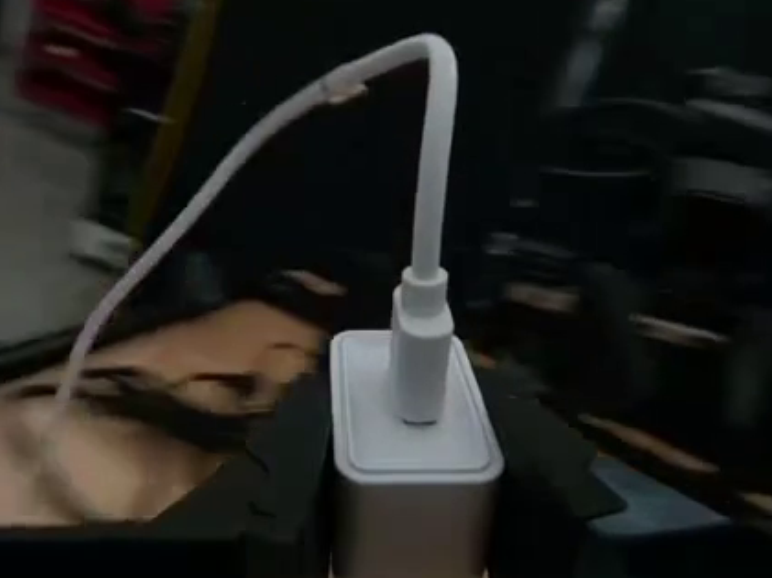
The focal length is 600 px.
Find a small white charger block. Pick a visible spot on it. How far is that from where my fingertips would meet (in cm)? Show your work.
Where the fingertips would meet: at (393, 397), depth ≈ 11.0 cm
Small white charger block: at (420, 470), depth ≈ 7.8 cm
Forward = object depth - fingertip depth = 7.8 - 11.0 = -3.2 cm
Right of the fingertips ≈ 0.1 cm
Down from the fingertips ≈ 0.4 cm
Total distance = √(forward² + right² + down²) = √((-3.2)² + 0.1² + 0.4²) = 3.2 cm
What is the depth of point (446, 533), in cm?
8.0
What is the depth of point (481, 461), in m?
0.079
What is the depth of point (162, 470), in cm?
37.4
